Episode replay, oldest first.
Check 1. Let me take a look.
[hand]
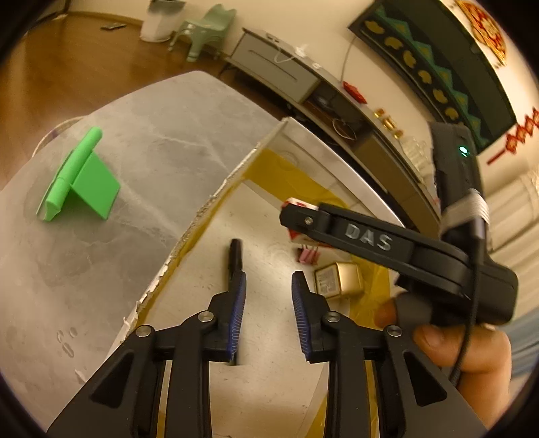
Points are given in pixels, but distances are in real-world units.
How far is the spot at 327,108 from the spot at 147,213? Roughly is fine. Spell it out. one thousand four hundred sixty-one millimetres
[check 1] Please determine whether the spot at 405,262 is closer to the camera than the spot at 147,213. yes
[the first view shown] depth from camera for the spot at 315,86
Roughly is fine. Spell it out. one thousand ninety-three millimetres
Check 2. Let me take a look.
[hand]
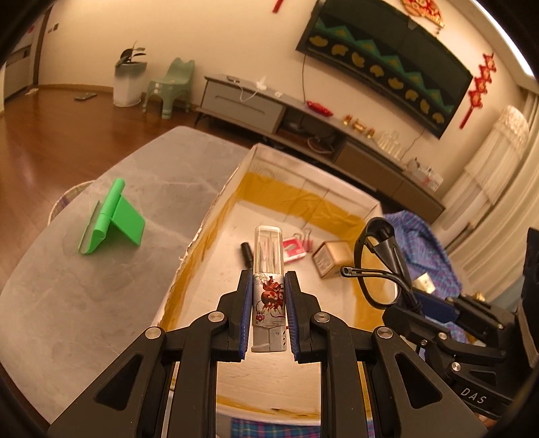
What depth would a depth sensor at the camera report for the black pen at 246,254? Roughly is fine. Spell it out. two hundred eighty-four millimetres
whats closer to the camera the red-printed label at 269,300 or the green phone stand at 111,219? the red-printed label
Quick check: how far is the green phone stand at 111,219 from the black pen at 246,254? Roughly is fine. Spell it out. one hundred eighty-six millimetres
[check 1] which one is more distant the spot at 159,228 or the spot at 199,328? the spot at 159,228
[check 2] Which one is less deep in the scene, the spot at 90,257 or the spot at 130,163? the spot at 90,257
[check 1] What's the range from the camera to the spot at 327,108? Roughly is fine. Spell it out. one thousand two hundred eighty millimetres
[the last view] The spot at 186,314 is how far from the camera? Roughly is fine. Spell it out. two hundred nine millimetres
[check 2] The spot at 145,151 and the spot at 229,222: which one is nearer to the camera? the spot at 229,222
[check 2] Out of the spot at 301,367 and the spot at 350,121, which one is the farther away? the spot at 350,121
